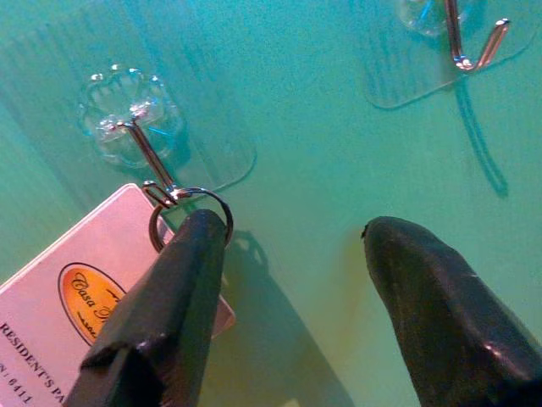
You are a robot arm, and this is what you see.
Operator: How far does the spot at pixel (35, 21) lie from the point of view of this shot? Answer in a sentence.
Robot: The z-distance from the camera to the spot at pixel (35, 21) is 9.0cm.
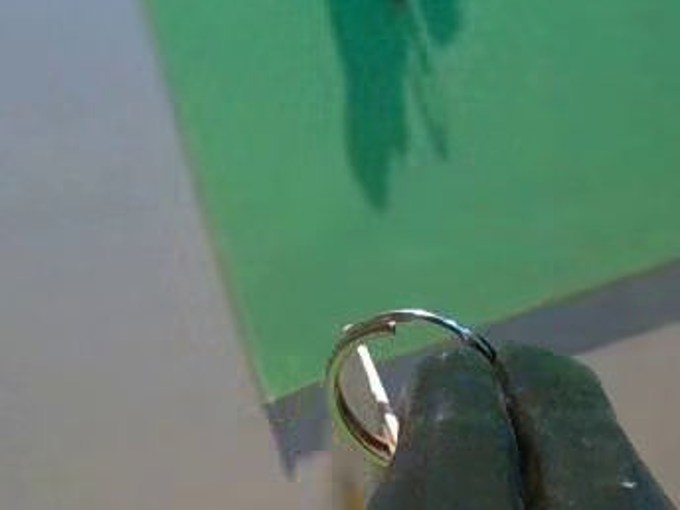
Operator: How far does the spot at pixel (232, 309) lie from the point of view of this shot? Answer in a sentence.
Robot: The z-distance from the camera to the spot at pixel (232, 309) is 39.7cm.
